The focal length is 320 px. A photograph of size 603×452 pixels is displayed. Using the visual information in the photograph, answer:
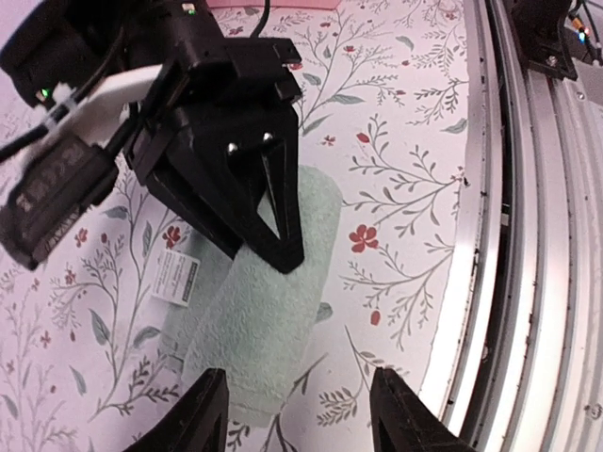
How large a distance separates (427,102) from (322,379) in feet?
0.72

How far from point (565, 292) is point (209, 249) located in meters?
0.24

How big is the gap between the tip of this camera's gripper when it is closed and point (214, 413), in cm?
2.9

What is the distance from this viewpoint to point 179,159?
124mm

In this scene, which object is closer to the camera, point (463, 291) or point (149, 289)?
point (463, 291)

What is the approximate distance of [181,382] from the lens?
0.559 feet

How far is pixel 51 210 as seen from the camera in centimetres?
8.5

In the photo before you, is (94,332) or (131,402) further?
(94,332)

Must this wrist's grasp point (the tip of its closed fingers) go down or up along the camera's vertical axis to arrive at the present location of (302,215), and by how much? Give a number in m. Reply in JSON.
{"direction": "up", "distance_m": 0.055}

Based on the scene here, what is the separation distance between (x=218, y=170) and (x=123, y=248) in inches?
5.62

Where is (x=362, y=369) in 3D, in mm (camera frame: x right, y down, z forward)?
(35, 81, 161)

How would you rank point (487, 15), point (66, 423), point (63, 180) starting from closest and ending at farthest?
point (63, 180) → point (66, 423) → point (487, 15)

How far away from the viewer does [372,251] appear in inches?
7.48

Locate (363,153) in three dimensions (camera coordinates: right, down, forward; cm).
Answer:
(4.6, -4.8, 22.2)

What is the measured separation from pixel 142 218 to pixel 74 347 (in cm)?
11.5

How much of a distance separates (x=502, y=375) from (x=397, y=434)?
0.410 feet

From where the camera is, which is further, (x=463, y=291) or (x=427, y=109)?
(x=427, y=109)

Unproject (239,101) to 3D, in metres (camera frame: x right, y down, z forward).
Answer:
(-0.026, -0.053, 0.135)

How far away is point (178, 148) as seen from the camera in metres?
0.12

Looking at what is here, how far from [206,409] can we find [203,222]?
9.7 cm

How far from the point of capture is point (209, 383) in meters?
0.08

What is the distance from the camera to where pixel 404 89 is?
0.24m

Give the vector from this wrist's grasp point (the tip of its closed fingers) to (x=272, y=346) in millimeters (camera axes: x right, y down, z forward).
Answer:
(-12, 4, 42)

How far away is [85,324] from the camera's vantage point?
196mm

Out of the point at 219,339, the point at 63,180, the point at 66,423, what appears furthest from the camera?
the point at 66,423

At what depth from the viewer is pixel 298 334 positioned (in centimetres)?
14.6

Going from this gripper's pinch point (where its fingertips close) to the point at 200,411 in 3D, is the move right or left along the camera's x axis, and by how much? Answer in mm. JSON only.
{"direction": "left", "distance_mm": 26}
